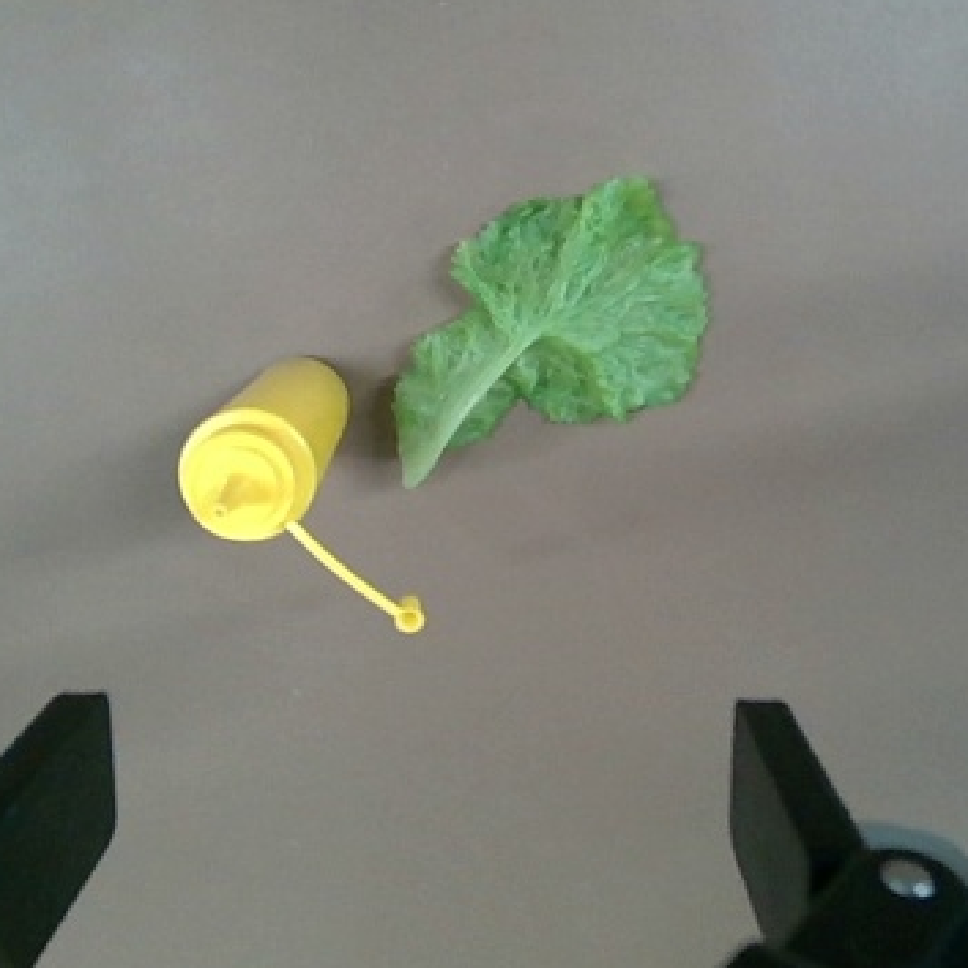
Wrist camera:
1. The leaf is the target. How far do I shift sideways and vertically to align? No need to be exact.
5 cm right / 3 cm up.
2. What's the along-axis gap between the gripper tips and the leaf? No need to be exact.
33 cm.
